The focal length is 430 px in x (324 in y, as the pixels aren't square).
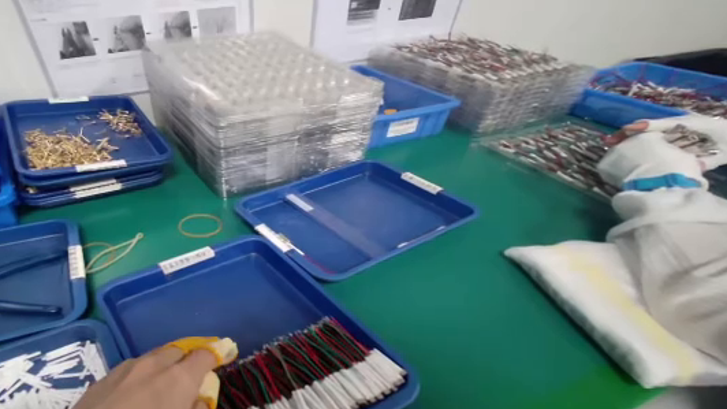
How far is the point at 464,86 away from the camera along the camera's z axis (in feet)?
2.275

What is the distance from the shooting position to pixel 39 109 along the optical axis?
1.565ft

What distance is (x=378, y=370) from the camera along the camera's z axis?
1.020 feet

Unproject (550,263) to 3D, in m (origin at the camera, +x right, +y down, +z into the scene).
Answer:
(0.152, 0.066, 0.434)

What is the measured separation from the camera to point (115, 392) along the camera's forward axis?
0.652ft

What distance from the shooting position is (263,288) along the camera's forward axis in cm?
38.2

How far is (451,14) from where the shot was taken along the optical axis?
821 mm

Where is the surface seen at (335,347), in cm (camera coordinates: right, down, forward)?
(-2.2, 13.6, 32.2)

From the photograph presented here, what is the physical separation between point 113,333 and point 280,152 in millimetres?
294

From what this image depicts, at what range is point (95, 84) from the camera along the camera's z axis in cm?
52.5

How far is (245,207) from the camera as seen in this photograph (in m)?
0.456

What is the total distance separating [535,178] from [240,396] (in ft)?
1.601

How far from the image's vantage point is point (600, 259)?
0.442 meters

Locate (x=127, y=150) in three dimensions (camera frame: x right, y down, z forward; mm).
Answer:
(-277, -86, 458)

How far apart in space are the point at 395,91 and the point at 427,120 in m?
0.136

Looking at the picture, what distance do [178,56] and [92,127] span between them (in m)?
0.166
